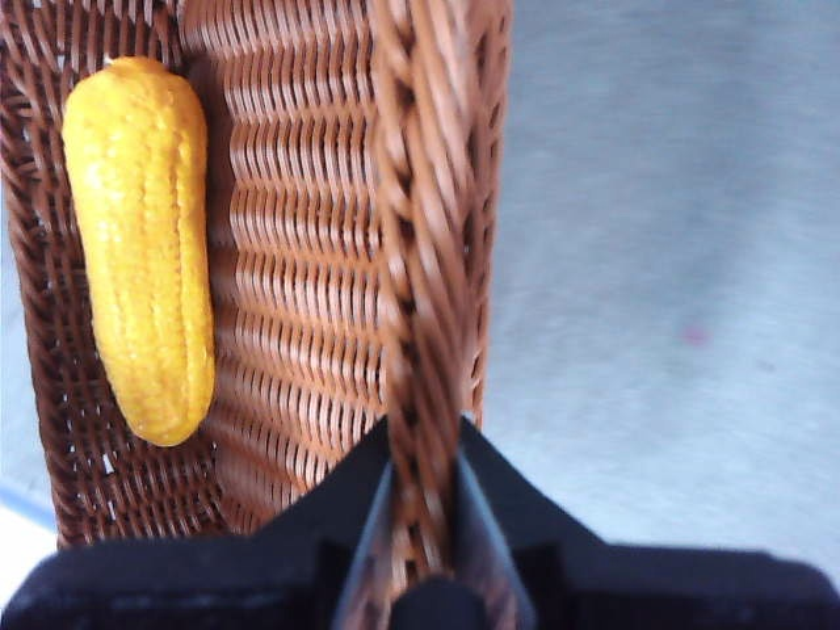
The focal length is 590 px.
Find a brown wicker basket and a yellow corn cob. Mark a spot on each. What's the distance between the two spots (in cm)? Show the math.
Brown wicker basket: pixel (302, 261), depth ~ 19.4 cm
Yellow corn cob: pixel (143, 243), depth ~ 20.7 cm
Gap in the image plane ~ 5.9 cm
Depth gap = 20.7 - 19.4 = 1.3 cm
Straight-line distance = sqrt(gap in the image plane**2 + depth gap**2) = sqrt(5.9**2 + 1.3**2) = 6.0 cm
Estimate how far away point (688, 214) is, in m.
0.309
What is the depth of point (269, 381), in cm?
21.3
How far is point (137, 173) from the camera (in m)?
0.202
